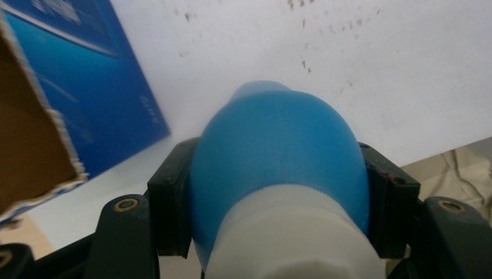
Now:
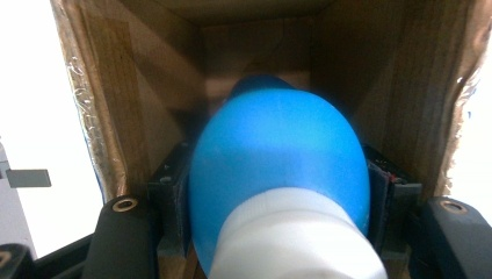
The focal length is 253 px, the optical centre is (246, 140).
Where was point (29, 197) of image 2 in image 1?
out of view
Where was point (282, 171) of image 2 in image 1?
moved
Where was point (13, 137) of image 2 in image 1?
out of view
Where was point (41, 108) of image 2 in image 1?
out of view
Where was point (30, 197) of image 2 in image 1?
out of view
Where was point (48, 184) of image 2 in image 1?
out of view
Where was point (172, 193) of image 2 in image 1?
on the gripper
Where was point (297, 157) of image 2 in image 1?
moved
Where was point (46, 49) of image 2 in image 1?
out of view
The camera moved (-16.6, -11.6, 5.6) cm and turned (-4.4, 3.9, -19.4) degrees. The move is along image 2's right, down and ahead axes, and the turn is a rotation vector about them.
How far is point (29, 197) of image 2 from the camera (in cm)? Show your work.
Same point in image 1: out of view, so can't triangulate
Estimated depth ≈ 29.3 cm
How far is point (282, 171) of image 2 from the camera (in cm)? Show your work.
Same point in image 1: it moved, so can't triangulate
Estimated depth ≈ 5.9 cm
